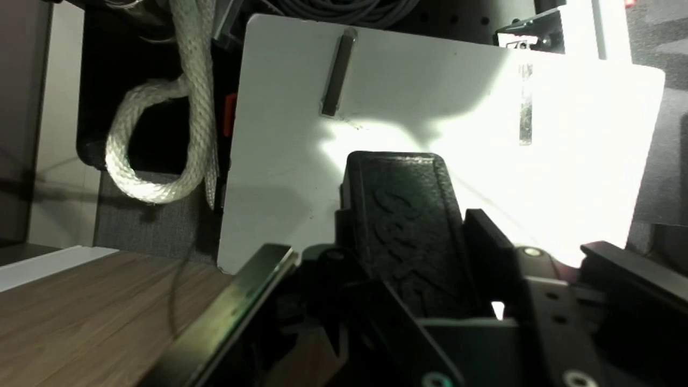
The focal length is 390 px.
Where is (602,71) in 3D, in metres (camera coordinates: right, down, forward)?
(0.183, -0.086, 0.278)

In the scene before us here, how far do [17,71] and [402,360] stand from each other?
1.741 metres

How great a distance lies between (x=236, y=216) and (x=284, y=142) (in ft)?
0.230

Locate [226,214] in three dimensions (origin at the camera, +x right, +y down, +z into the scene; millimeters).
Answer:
(-93, 16, 312)

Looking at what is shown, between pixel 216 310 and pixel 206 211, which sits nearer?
pixel 216 310

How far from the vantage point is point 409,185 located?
0.176 m

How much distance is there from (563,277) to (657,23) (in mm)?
330

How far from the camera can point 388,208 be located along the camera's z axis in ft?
0.545

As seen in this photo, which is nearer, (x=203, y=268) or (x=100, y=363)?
(x=100, y=363)

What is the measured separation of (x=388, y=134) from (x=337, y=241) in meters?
0.169

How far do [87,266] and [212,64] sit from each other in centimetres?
104.6

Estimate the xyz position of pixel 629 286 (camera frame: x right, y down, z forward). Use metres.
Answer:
(0.079, 0.026, 0.109)

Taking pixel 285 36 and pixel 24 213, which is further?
pixel 24 213

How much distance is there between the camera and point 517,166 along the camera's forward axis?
0.289 meters

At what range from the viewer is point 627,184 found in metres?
0.281

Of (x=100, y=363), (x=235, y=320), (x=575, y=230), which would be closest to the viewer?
(x=235, y=320)

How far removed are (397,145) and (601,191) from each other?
5.89 inches

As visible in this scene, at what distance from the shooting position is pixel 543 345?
7.8cm

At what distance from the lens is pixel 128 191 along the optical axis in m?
0.352

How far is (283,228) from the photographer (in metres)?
0.309

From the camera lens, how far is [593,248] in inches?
4.95

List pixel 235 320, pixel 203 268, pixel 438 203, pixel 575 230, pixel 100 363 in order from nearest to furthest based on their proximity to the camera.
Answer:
pixel 235 320 < pixel 438 203 < pixel 575 230 < pixel 100 363 < pixel 203 268

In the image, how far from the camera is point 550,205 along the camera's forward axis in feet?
0.947
